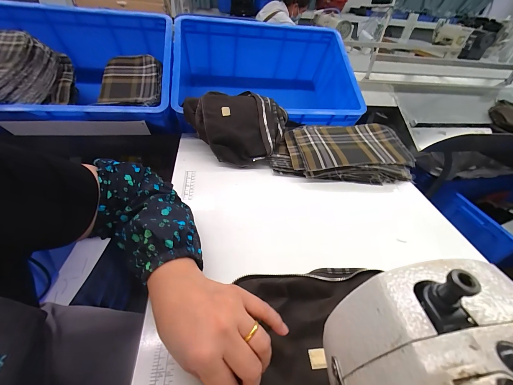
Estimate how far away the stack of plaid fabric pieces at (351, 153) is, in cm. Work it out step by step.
Endpoints: (269, 158), (413, 157)
Actual size ≈ 35.6 cm
Size in pixels = √((413 − 269)² + (158 − 157)²) = 144 px
Focal length ≈ 230 px
Depth = focal length × actual size / size in pixels = 230 × 35.6 / 144 = 56.9 cm
